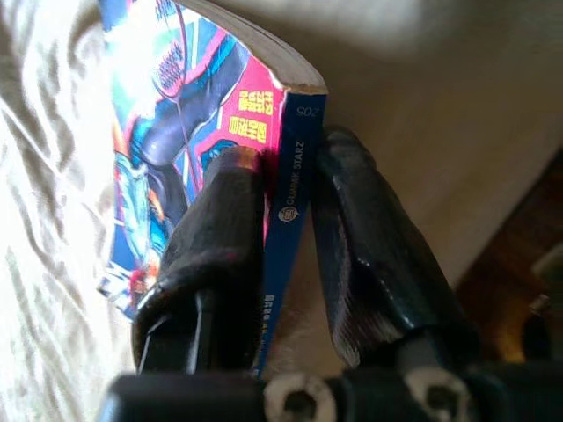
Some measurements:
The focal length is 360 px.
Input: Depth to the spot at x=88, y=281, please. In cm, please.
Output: Looks like 27.1 cm.
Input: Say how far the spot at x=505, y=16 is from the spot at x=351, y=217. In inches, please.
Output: Roughly 3.0 in.
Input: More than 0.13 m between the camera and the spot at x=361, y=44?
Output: Nope.
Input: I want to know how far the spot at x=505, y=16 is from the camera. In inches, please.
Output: It's roughly 3.6 in from the lens.
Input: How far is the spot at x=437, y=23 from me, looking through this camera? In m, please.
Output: Depth: 0.093 m.
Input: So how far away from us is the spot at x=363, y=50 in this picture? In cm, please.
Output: Roughly 9.7 cm from the viewpoint.
